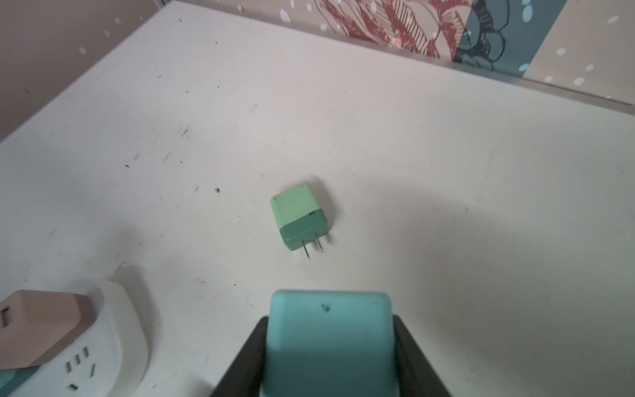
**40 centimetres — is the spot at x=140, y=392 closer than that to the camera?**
yes

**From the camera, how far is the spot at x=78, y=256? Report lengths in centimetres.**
26.4 centimetres

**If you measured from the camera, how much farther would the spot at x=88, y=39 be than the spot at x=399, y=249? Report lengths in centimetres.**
22.1 centimetres

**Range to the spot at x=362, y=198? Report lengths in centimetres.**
24.5 centimetres

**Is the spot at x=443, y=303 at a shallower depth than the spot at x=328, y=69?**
yes

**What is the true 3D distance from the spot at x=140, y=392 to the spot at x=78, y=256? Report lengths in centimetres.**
14.5 centimetres

